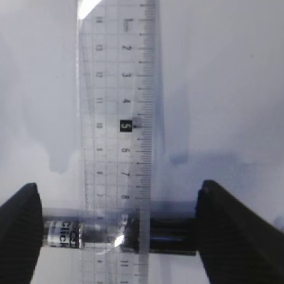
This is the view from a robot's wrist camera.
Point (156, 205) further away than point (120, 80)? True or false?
true
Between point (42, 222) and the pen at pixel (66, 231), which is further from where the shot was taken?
the pen at pixel (66, 231)
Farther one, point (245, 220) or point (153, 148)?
point (153, 148)
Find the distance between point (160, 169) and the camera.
5.5 inches
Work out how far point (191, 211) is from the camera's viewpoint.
5.7 inches
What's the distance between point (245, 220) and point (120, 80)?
2.6 inches
